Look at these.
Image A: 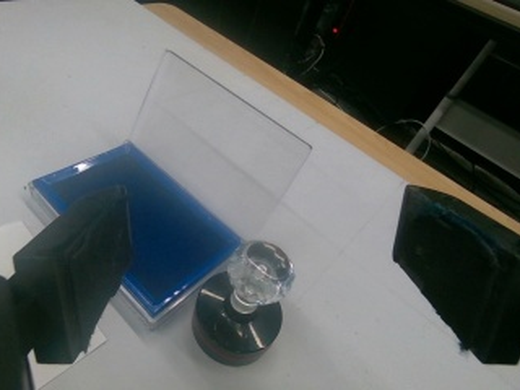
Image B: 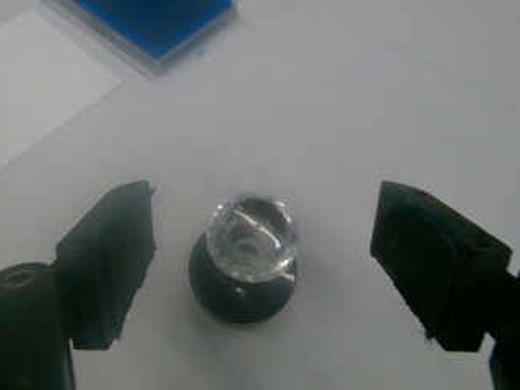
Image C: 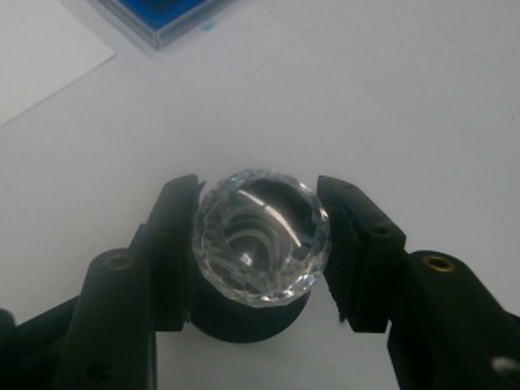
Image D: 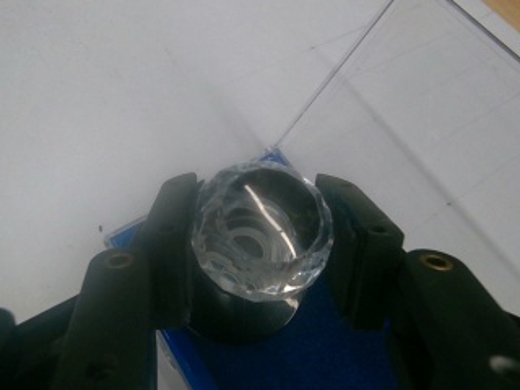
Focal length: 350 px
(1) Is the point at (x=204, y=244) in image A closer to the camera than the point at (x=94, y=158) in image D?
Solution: nope
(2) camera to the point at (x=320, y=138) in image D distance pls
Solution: about 19.5 cm
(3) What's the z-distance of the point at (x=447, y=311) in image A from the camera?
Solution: about 8.4 cm
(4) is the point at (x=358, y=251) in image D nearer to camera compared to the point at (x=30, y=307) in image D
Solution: yep
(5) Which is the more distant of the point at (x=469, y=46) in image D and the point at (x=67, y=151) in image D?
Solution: the point at (x=469, y=46) in image D
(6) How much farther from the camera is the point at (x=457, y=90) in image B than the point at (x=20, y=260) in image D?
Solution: 14.4 cm
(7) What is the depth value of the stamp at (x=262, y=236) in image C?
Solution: about 9.1 cm
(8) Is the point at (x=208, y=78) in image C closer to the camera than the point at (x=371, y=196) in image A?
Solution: yep
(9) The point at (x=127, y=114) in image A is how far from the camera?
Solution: about 34.1 cm
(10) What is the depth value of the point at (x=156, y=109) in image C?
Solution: about 19.5 cm
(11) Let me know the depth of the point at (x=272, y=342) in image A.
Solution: about 20.2 cm
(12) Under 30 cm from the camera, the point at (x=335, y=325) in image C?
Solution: yep
